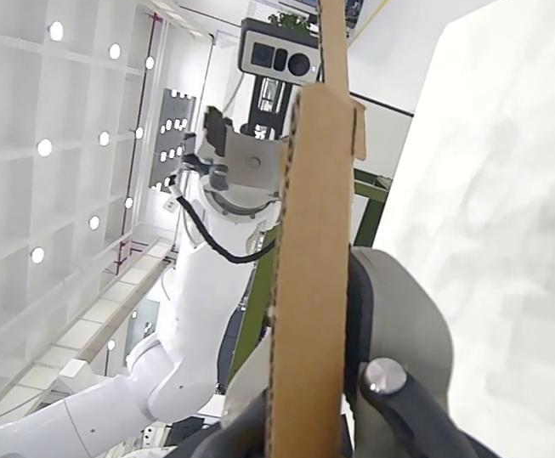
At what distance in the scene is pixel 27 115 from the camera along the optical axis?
197.76 inches

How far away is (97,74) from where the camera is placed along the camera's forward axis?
587.7cm

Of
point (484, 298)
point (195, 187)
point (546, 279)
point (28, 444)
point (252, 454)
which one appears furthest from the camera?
point (28, 444)

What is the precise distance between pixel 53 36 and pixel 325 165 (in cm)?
595.5

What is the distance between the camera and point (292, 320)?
8.0 centimetres

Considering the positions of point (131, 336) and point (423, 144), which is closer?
point (423, 144)

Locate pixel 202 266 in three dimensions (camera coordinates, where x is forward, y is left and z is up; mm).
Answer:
(457, 78, -38)

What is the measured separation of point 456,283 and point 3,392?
6.23m

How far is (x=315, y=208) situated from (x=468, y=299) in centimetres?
30.4

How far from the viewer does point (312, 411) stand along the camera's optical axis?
0.254 ft

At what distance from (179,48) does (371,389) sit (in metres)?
7.01

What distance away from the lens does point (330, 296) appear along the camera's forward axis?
8.5 cm

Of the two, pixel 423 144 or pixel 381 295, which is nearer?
pixel 381 295

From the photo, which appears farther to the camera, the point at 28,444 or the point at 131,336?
the point at 131,336

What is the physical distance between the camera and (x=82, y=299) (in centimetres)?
643.6

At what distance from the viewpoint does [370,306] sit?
3.65 inches

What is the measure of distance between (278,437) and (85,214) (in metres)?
6.80

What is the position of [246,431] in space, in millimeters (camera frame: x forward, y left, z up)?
(77, 6, -39)

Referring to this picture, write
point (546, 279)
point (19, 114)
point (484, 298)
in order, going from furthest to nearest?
point (19, 114) → point (484, 298) → point (546, 279)

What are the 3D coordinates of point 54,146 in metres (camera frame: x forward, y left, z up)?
(5.491, 2.664, 1.003)

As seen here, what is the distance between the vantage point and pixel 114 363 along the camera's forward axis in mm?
6156

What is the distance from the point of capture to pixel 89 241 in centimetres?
659.4

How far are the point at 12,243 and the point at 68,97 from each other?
1.88m
